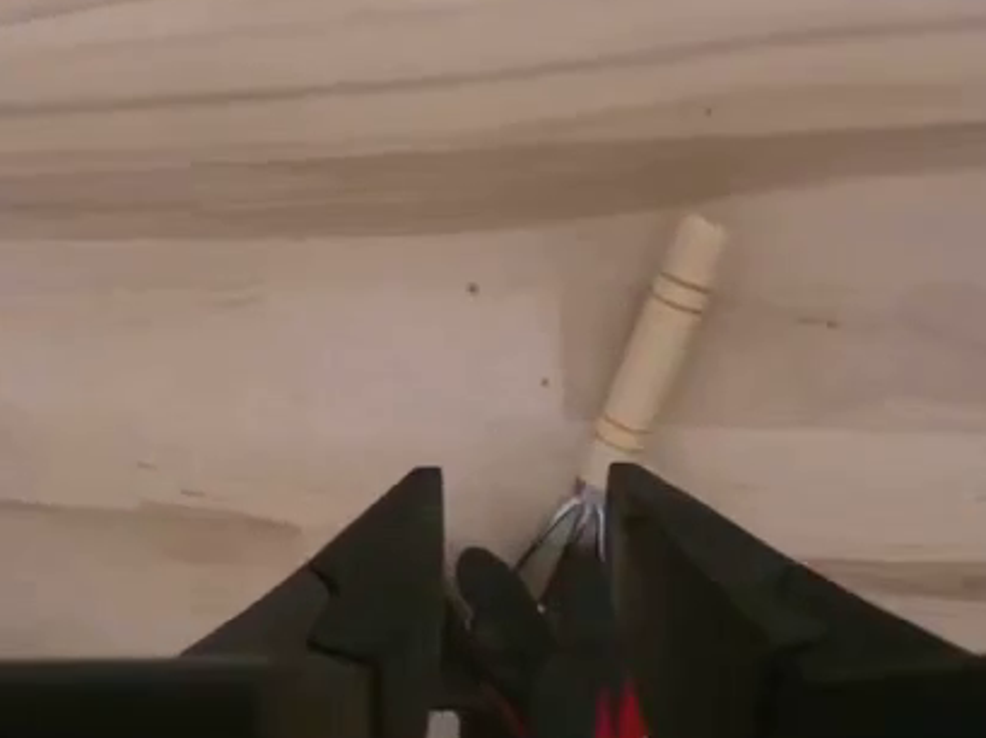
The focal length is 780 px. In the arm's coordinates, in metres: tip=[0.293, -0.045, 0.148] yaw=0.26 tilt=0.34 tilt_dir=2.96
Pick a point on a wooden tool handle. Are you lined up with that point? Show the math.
Wooden tool handle: at (683, 285)
Where the gripper would land: (631, 320)
Gap right in the picture ≈ 0.016 m
Gap up in the picture ≈ 0.013 m
Picture right, in the arm's axes = (cos(yaw), sin(yaw)) = (cos(0.26), sin(0.26)) = (0.966, 0.257)
Picture up, in the arm's axes = (-sin(yaw), cos(yaw)) = (-0.257, 0.966)
Move = gap right × picture right + gap up × picture up = 0.016 × (0.966, 0.257) + 0.013 × (-0.257, 0.966) = (0.012, 0.017) m
Goal = tip + move = (0.293, -0.045) + (0.012, 0.017) = (0.305, -0.028) m
Distance to move = √(0.012² + 0.017²) = 0.021 m
Lined up (within 0.02 m)? 0.021 ≥ 0.02, so no
